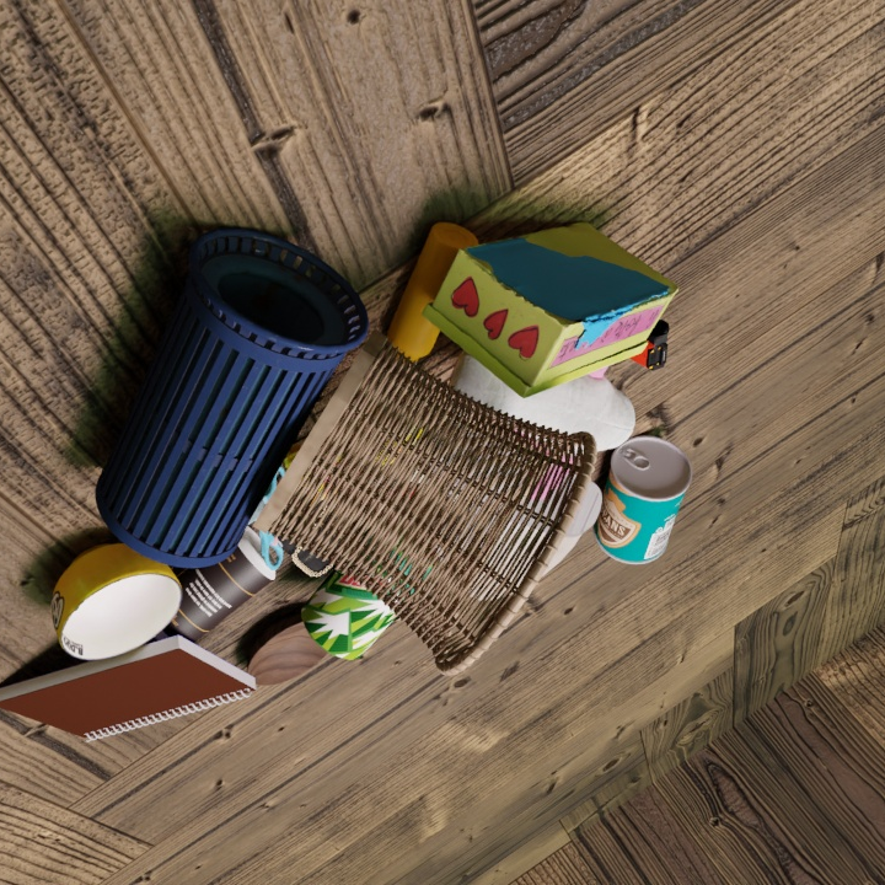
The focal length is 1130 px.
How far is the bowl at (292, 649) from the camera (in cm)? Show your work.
Opposite edges: (256, 683), (314, 639)
Real size ≈ 8.4 cm
Size in pixels = √((314 − 256)² + (683 − 639)²) = 73 px
Depth = focal length × real size ÷ size in pixels = 1130 × 8.4 ÷ 73 = 130.0 cm
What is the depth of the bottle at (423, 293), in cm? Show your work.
Opposite edges: (459, 224), (404, 355)
Real size ≈ 12.4 cm
Size in pixels = √((459 − 404)² + (355 − 224)²) = 142 px
Depth = focal length × real size ÷ size in pixels = 1130 × 12.4 ÷ 142 = 98.7 cm
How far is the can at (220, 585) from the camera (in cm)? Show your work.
Opposite edges: (168, 628), (278, 540)
Real size ≈ 13.7 cm
Size in pixels = √((278 − 168)² + (628 − 540)²) = 141 px
Depth = focal length × real size ÷ size in pixels = 1130 × 13.7 ÷ 141 = 109.8 cm
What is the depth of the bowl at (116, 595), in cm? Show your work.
Opposite edges: (51, 601), (180, 601)
Real size ≈ 11.8 cm
Size in pixels = 180 − 51 = 129 px
Depth = focal length × real size ÷ size in pixels = 1130 × 11.8 ÷ 129 = 103.4 cm
